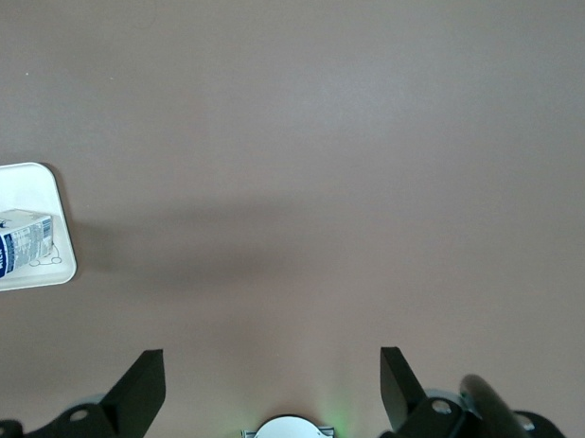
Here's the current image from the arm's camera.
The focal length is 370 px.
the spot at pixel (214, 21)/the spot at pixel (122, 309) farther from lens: The spot at pixel (122, 309).
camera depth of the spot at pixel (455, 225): 64.2 cm.
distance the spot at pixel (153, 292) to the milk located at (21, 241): 22.1 cm.
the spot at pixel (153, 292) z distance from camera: 67.3 cm.
